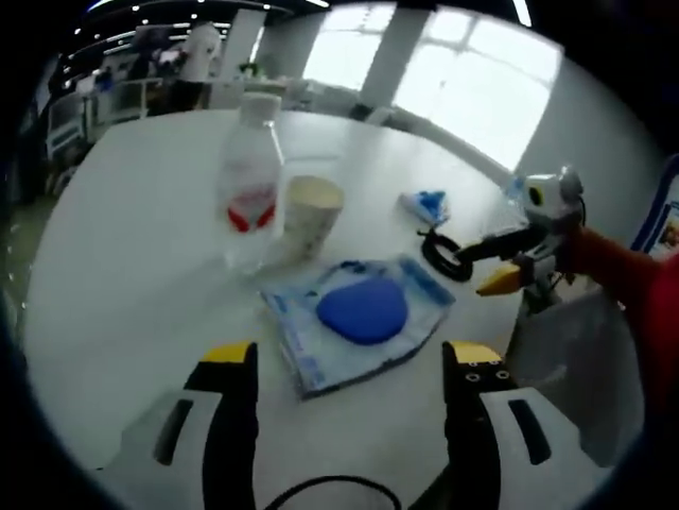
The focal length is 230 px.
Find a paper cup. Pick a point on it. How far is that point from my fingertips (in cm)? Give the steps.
Where the fingertips would meet: at (344, 336), depth ≈ 12.4 cm
Paper cup: at (305, 233), depth ≈ 24.3 cm
Ahead = object depth - fingertip depth = 24.3 - 12.4 = 11.9 cm
Right of the fingertips ≈ -4.5 cm
Down from the fingertips ≈ -6.8 cm
Straight-line distance = sqrt(ahead^2 + right^2 + down^2) = sqrt(11.9^2 + (-4.5)^2 + (-6.8)^2) = 14.4 cm
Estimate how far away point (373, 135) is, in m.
1.02
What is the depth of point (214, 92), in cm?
192.5
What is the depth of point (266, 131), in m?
0.14
